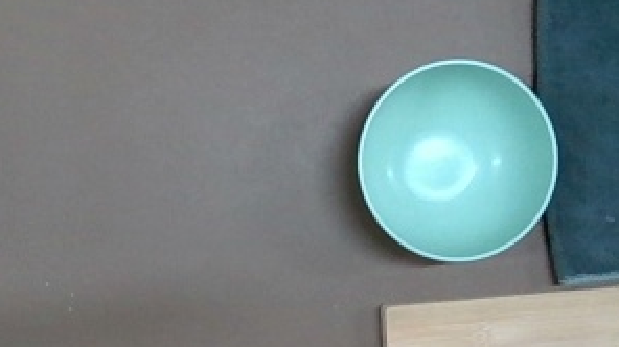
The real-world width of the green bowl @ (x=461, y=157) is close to 132mm.
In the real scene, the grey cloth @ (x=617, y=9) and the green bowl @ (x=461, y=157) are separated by 158mm, point to point.
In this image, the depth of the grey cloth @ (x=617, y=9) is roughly 579mm.
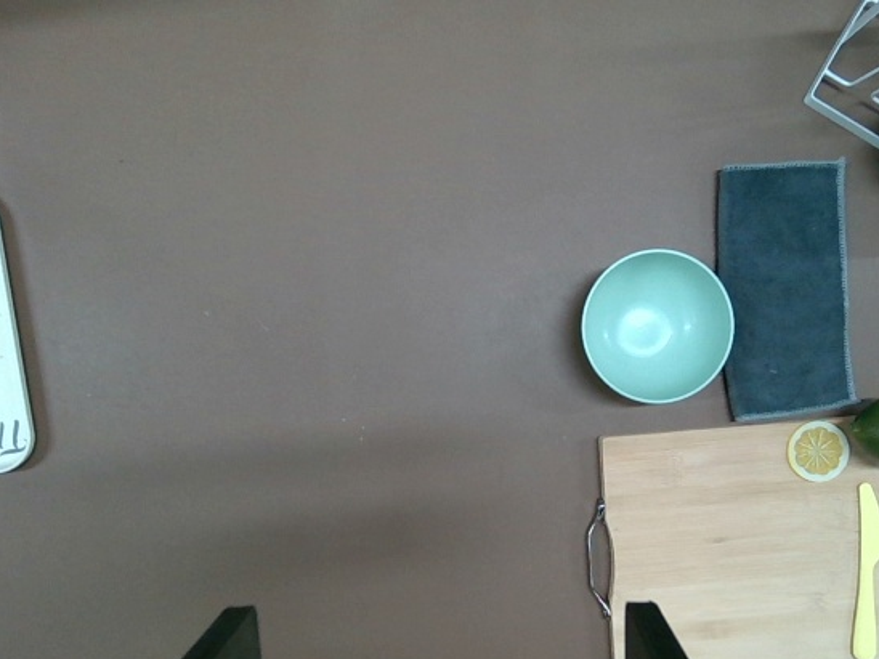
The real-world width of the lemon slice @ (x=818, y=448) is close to 58mm.
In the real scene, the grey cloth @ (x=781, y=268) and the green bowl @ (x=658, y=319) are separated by 130mm, point to point.
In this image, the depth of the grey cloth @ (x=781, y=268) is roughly 585mm.
